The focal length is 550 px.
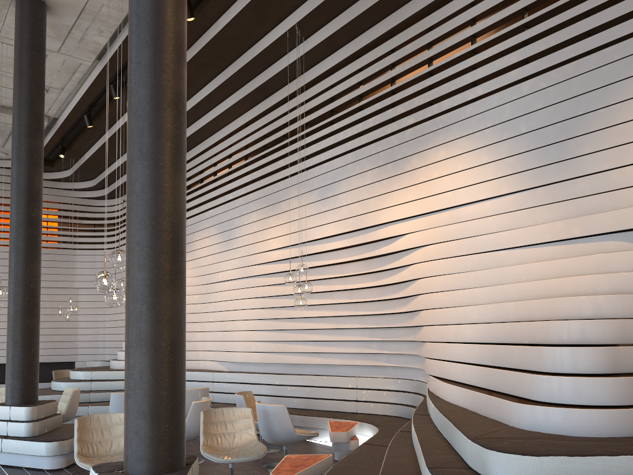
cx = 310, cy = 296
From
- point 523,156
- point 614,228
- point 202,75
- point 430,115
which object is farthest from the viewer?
point 202,75

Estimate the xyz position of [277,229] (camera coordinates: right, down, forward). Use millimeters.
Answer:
(-513, -1040, 8499)

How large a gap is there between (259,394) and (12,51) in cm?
684

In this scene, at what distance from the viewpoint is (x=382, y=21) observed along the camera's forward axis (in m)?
6.72

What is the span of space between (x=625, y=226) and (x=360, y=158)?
136 inches

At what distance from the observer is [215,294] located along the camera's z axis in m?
10.1

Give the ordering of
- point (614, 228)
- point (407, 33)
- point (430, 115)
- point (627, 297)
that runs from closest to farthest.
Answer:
point (627, 297) < point (614, 228) < point (430, 115) < point (407, 33)

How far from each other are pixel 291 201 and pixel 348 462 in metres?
4.42

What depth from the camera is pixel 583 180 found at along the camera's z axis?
15.5ft

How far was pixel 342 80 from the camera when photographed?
7.57 meters

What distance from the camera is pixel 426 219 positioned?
6142 mm

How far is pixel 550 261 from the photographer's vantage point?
4.76m

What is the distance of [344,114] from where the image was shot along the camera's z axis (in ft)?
24.2

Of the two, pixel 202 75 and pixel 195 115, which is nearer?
pixel 202 75

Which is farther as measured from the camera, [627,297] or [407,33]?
[407,33]

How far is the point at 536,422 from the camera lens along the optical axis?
3407 mm

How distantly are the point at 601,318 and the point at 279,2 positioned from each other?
17.9ft

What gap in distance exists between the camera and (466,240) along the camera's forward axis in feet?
18.6

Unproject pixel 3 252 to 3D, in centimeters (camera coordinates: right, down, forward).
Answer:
(-799, -116, 1419)

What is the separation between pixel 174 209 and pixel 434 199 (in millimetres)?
3464

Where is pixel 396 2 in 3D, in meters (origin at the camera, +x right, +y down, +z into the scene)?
(1.01, -3.45, 6.40)

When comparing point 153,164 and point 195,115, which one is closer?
point 153,164

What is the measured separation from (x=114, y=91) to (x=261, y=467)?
7022 millimetres
